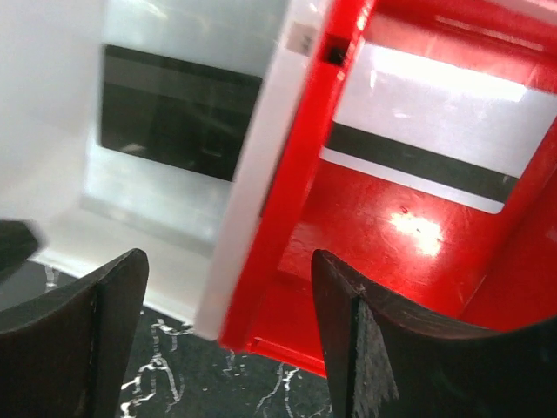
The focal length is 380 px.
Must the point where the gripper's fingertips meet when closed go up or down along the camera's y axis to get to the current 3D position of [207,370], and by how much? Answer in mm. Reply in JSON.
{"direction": "down", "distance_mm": 89}

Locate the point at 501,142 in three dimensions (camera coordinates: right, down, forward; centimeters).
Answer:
(9.8, -2.9, 17.4)

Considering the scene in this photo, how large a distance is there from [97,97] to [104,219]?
7.0cm

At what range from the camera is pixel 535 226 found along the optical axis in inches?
7.09

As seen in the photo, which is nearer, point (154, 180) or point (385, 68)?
point (385, 68)

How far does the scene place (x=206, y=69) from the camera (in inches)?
7.14

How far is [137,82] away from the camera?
18.9 cm

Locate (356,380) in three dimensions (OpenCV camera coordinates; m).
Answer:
(0.019, 0.041, 0.093)

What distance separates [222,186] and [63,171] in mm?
89

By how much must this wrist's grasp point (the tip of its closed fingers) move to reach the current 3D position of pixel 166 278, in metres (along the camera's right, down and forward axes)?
(-0.041, 0.019, 0.057)

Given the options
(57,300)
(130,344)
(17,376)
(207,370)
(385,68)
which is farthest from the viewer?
(207,370)

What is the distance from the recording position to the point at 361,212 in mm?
194

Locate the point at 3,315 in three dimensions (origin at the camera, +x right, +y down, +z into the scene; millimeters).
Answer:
(-61, 24, 78)

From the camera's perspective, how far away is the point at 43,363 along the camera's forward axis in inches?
2.68

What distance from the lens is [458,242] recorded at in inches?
7.55

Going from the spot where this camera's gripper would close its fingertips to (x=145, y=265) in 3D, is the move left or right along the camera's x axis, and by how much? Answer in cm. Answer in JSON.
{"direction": "left", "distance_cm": 3.1}

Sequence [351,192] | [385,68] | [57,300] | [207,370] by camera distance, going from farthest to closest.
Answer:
[207,370] → [351,192] → [385,68] → [57,300]

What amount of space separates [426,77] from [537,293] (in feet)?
0.350

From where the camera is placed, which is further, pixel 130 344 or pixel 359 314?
pixel 130 344

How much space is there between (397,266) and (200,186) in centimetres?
11.1

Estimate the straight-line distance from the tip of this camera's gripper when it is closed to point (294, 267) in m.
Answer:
0.070

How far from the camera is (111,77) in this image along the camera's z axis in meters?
0.190

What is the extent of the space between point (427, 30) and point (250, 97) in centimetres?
8.1

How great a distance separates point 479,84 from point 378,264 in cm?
9.5

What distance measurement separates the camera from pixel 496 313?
0.188 metres

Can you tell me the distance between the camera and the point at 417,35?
0.539ft
